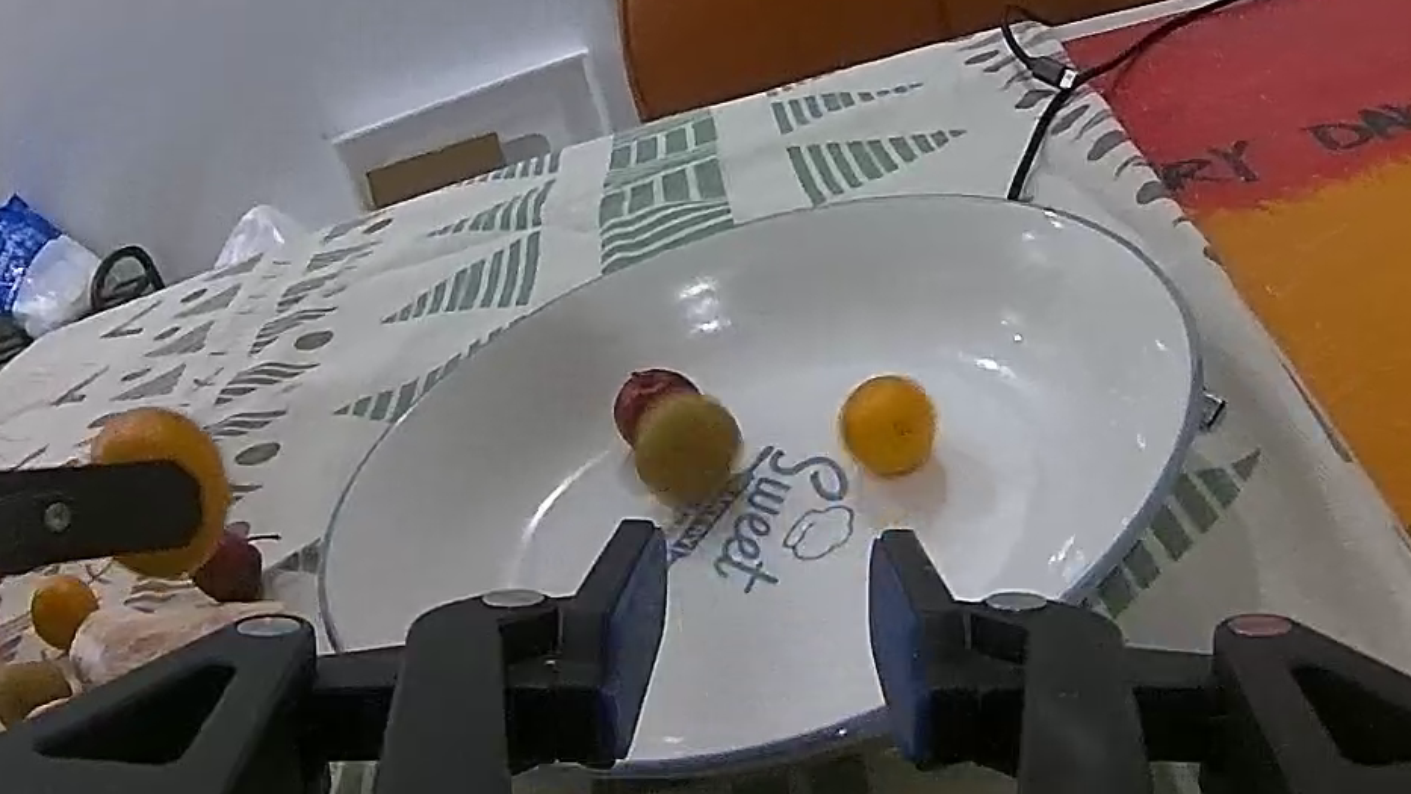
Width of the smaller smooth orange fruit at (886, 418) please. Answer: ~22 mm
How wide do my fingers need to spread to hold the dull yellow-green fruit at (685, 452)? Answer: ~26 mm
